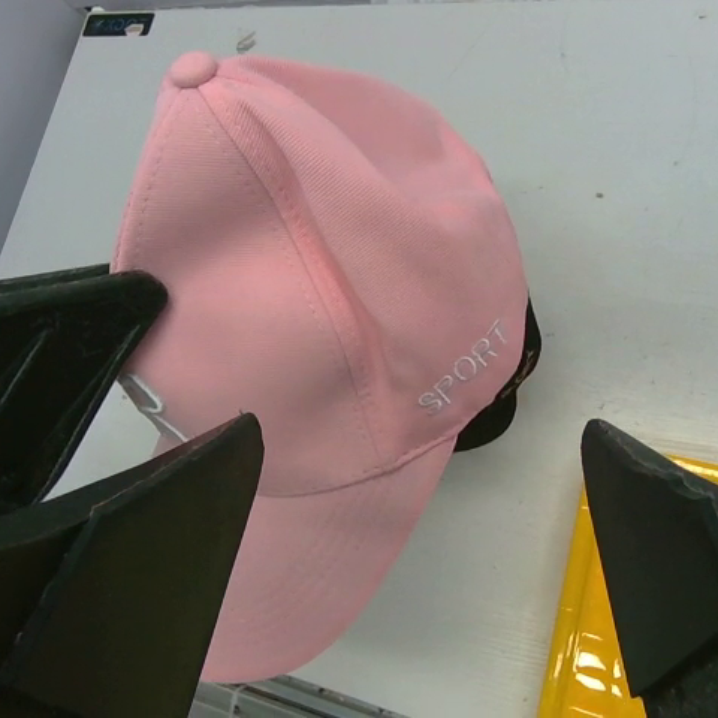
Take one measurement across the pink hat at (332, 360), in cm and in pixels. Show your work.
Physical size ≈ 19.4 cm
Edges: (250, 57), (388, 567)
Size in the image = sqrt((388 - 250)^2 + (567 - 57)^2) = 528 px
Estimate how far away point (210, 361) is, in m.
0.203
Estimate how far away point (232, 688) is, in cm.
52.8
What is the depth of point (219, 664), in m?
0.229
